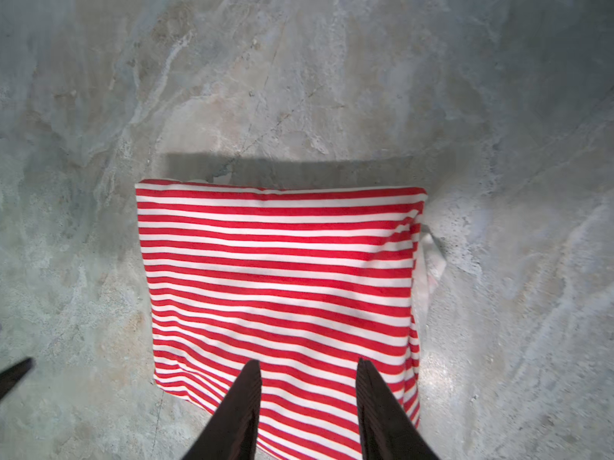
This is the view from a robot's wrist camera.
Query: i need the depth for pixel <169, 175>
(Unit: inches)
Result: 8.8 in
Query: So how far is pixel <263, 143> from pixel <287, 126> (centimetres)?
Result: 2.2 cm
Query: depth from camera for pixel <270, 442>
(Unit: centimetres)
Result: 18.5 cm
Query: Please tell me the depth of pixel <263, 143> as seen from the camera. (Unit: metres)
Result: 0.192 m
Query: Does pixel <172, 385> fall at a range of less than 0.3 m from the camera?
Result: yes
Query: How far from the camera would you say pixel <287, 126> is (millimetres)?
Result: 184 mm
